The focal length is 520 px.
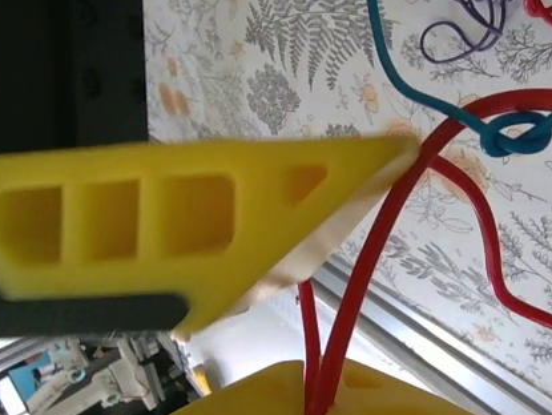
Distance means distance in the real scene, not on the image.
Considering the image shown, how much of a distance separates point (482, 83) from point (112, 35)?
181mm

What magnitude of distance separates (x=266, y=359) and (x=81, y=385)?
3.023 ft

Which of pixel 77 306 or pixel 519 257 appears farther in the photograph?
pixel 519 257

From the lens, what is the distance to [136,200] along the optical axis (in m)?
0.075

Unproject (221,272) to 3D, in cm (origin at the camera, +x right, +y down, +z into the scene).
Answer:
(-0.7, 0.8, 6.6)

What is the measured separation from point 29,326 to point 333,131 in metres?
0.298

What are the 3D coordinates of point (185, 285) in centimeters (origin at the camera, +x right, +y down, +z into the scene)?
(-1.1, 1.0, 6.7)

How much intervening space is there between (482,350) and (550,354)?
4.9cm

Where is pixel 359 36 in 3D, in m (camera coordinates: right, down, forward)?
(0.049, -0.099, 0.296)

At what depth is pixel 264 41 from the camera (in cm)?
38.2

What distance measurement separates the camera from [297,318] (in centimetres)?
52.0

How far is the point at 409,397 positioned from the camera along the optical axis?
0.075m

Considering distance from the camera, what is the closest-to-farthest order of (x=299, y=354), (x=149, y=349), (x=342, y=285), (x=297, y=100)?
(x=297, y=100), (x=342, y=285), (x=299, y=354), (x=149, y=349)

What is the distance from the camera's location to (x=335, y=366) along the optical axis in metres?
0.075

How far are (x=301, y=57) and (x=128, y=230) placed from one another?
0.298 m

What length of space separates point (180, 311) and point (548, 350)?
262 mm

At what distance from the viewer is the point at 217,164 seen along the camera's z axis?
0.067 meters

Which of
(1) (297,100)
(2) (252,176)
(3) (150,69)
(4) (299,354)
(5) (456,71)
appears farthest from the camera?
(3) (150,69)

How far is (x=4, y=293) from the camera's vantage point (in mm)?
73

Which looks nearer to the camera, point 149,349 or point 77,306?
point 77,306

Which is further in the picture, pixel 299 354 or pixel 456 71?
pixel 299 354

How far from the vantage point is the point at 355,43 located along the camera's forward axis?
301 mm

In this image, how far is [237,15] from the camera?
39.8cm
